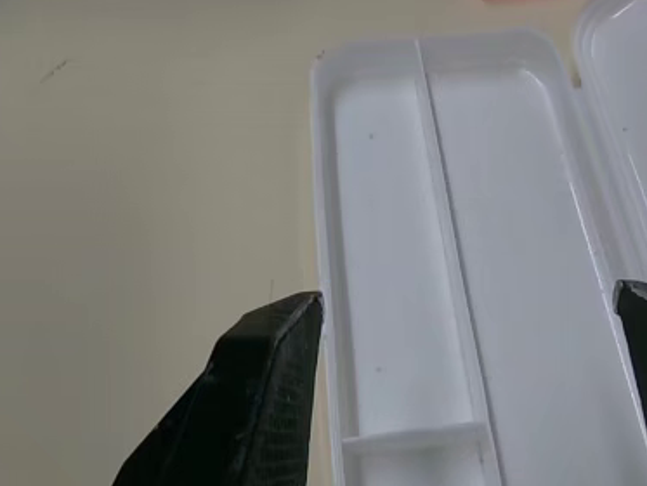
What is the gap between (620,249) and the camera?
187mm

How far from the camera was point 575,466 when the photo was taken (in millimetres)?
167

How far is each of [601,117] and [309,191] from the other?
0.095 metres

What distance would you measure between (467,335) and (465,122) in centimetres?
7.5

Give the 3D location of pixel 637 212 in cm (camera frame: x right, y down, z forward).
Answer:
(9.1, -0.9, 19.0)

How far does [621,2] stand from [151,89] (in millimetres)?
163

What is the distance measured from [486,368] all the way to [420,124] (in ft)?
0.282

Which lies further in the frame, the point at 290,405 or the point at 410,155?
the point at 410,155

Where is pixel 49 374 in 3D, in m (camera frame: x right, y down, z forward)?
(-0.076, 0.037, 0.201)

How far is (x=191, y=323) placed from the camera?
20.2 cm

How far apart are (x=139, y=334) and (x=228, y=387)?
5.38 inches

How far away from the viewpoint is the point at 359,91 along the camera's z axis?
0.234 m

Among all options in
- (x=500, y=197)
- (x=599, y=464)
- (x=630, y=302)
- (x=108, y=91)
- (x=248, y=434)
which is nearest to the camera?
(x=248, y=434)

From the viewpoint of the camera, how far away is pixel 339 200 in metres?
0.215

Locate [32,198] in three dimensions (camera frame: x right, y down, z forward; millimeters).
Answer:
(-93, -14, 233)

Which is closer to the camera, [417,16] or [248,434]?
[248,434]

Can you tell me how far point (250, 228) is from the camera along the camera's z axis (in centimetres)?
21.5

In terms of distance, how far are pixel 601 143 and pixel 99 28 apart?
0.188m

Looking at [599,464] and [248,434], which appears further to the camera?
[599,464]

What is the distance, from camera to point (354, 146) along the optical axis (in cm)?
22.3

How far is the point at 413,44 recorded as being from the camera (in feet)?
0.787

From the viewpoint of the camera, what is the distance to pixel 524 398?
0.177 m

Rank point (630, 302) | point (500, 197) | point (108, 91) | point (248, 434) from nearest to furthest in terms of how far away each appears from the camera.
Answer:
1. point (248, 434)
2. point (630, 302)
3. point (500, 197)
4. point (108, 91)
